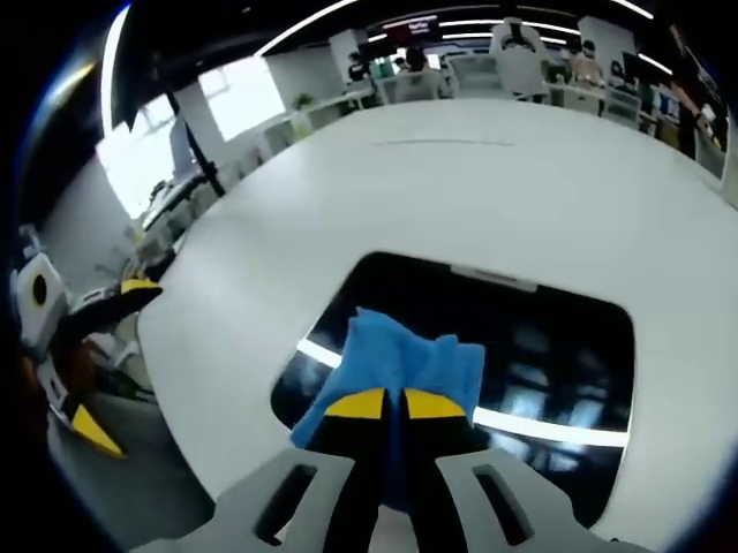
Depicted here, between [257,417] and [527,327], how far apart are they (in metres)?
0.194

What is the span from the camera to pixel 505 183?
0.817 feet

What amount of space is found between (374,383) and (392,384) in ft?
0.034

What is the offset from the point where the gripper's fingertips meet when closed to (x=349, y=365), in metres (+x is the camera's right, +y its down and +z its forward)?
(-0.030, -0.009, 0.002)

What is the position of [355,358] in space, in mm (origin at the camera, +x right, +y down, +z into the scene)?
(-16, 42, 131)

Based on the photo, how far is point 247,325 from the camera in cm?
20.2

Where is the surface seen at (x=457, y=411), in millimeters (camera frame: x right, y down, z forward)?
(29, 51, 83)

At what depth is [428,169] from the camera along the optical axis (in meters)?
0.311

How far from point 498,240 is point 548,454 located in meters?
0.170

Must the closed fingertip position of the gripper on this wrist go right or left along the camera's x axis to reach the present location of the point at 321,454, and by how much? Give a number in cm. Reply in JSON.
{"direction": "left", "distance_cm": 3.0}

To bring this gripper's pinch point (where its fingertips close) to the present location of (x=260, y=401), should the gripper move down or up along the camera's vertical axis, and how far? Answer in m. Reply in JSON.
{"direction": "down", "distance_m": 0.033}

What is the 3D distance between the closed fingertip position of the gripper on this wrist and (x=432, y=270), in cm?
9.0

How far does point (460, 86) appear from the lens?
128.8cm

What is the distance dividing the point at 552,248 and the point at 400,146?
1.137 feet

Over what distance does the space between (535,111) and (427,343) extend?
2.714 feet

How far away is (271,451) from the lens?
0.397 feet

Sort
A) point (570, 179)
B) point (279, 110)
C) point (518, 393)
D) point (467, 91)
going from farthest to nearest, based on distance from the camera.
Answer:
1. point (279, 110)
2. point (467, 91)
3. point (570, 179)
4. point (518, 393)

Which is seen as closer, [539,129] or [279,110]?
[539,129]

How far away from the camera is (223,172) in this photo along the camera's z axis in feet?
11.354

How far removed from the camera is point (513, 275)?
165 mm

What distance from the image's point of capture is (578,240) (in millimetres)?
168

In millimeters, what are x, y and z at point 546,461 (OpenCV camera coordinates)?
(83, 92, 78)

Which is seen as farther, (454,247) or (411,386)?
(454,247)

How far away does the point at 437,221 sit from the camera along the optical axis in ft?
0.749

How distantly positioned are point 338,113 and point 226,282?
4.201m

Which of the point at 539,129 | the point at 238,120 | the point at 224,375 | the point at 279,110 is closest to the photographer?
the point at 224,375

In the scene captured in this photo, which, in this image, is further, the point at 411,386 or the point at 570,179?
the point at 570,179
